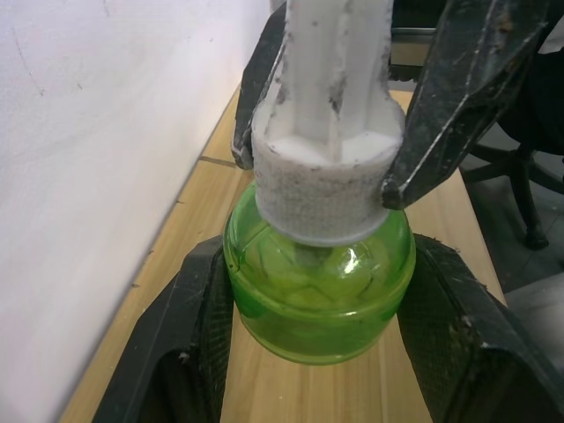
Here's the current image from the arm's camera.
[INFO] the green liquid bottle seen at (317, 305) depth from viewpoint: 65 millimetres
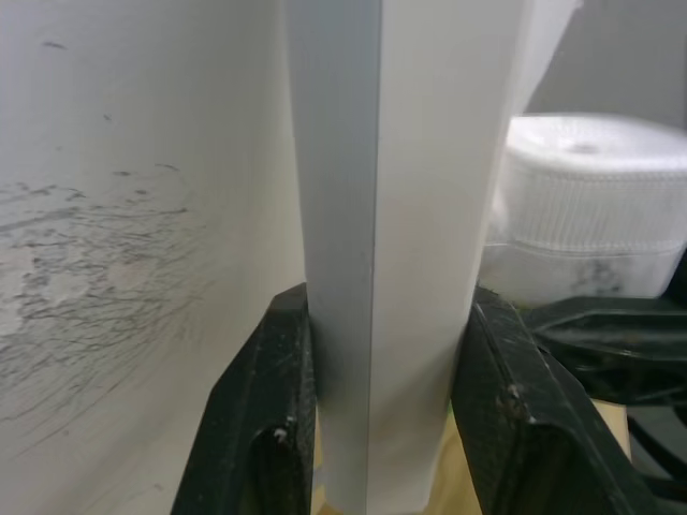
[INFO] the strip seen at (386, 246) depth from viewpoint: 63 millimetres
